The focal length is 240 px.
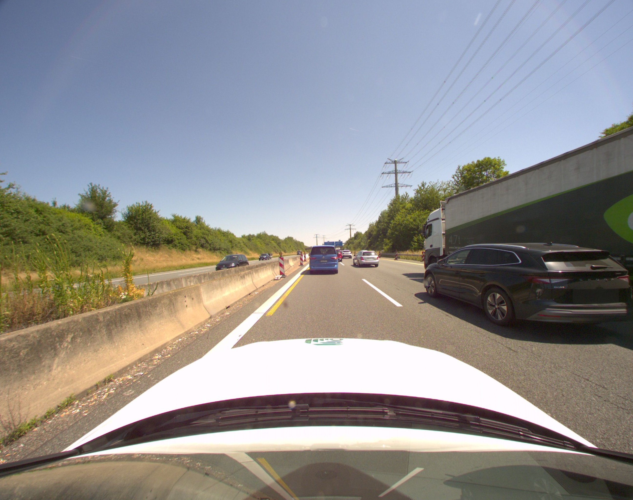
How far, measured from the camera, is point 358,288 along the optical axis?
30.4 ft

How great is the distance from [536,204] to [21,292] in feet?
35.6

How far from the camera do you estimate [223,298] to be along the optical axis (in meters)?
6.42

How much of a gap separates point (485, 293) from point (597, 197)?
138 inches

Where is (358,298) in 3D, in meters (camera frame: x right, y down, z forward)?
(1.17, 1.54, 7.34)

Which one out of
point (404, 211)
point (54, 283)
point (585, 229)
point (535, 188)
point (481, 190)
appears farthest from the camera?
point (404, 211)

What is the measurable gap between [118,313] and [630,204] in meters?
9.39

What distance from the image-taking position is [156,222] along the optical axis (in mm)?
38636

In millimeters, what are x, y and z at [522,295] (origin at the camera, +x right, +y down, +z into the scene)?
(3511, 806, 4122)

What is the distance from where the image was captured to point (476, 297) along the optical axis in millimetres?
5240

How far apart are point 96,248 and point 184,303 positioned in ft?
99.0

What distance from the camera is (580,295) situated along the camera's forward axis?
3.74 metres

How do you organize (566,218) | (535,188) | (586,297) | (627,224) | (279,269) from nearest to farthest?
(586,297)
(627,224)
(566,218)
(535,188)
(279,269)

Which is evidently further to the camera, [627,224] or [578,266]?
[627,224]

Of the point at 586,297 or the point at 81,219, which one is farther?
the point at 81,219

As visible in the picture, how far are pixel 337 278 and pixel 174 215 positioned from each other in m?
48.7

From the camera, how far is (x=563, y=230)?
6.15 m

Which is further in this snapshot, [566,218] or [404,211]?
[404,211]

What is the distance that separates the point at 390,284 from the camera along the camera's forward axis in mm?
10228

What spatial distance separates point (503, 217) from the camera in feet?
26.9

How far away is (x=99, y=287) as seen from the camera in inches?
130

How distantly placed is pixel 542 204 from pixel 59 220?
39243mm

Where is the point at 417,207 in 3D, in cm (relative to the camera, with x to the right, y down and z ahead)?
(1914, -799, 4674)
